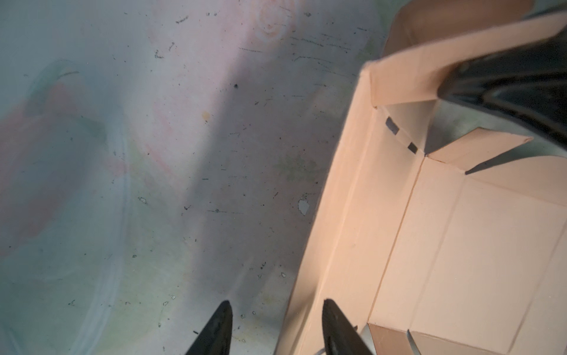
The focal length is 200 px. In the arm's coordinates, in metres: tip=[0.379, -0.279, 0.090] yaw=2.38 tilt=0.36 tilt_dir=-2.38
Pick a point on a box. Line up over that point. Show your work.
Box: pixel (436, 254)
Where the gripper would land: (272, 245)
Error right in the picture: about 0.144 m
Error up in the picture: about -0.008 m
Picture right, in the arm's axes = (cos(yaw), sin(yaw)) = (cos(2.38), sin(2.38)) = (-0.724, 0.690)
Picture up, in the arm's axes = (-sin(yaw), cos(yaw)) = (-0.690, -0.724)
Move = error right * picture right + error up * picture up = 0.144 * (-0.724, 0.690) + (-0.008) * (-0.690, -0.724) = (-0.099, 0.105) m
Goal = tip + move = (0.379, -0.279) + (-0.099, 0.105) = (0.280, -0.174) m
Distance to move = sqrt((-0.099)^2 + 0.105^2) = 0.144 m
Lined up before moving (within 0.02 m)? 0.144 >= 0.02, so no
